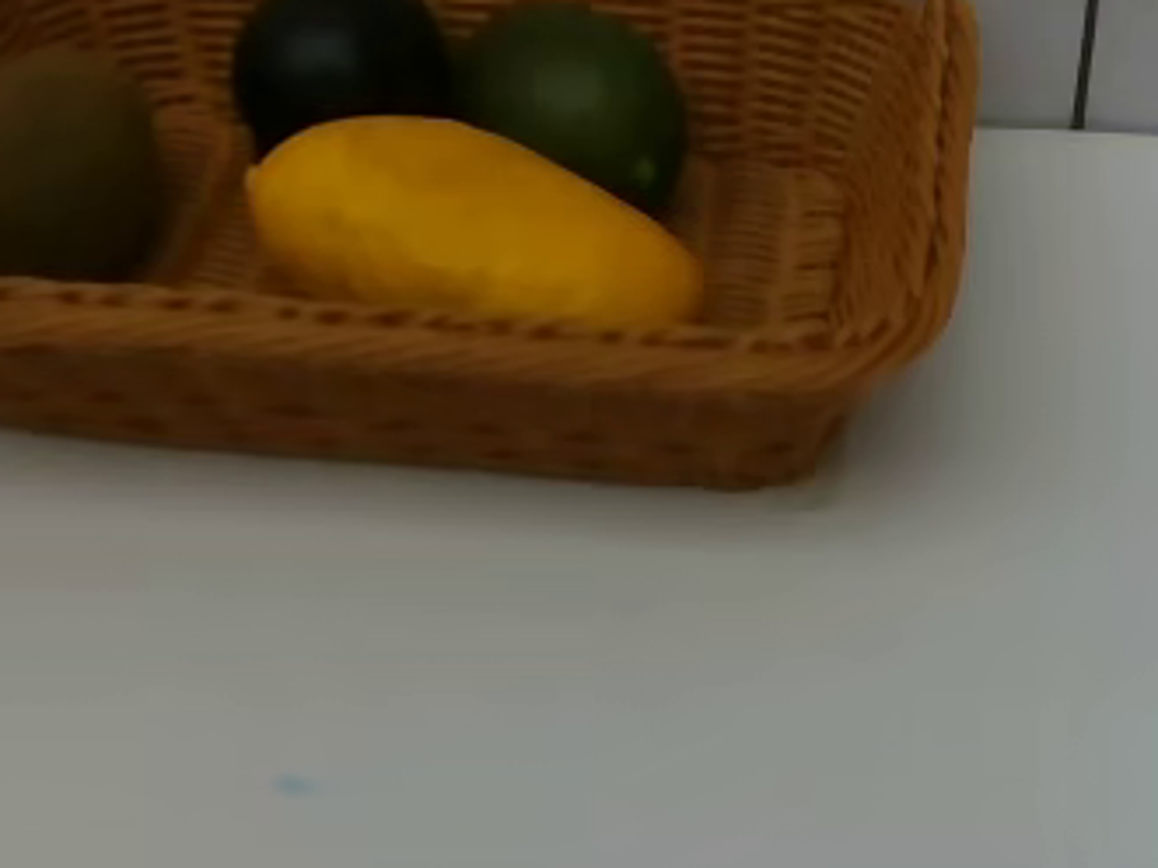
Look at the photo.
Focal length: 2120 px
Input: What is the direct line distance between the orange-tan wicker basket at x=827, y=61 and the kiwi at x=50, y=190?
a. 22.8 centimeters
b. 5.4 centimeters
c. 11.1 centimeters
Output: a
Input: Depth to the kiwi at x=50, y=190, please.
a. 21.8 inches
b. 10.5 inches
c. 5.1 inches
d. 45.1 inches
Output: a
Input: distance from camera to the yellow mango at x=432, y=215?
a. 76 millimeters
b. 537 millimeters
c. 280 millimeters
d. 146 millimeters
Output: b
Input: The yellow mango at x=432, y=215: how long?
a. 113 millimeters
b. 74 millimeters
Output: a
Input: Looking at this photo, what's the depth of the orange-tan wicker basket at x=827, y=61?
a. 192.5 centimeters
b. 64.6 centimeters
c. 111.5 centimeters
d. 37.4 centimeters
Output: b
